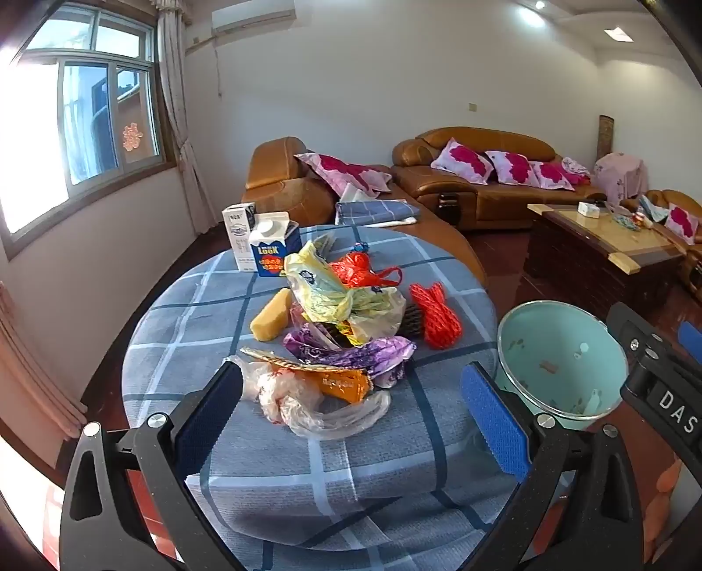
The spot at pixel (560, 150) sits 2.45 m from the camera.
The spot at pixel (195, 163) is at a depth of 2.05 m.
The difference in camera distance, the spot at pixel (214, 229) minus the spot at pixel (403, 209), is 1.20 m.
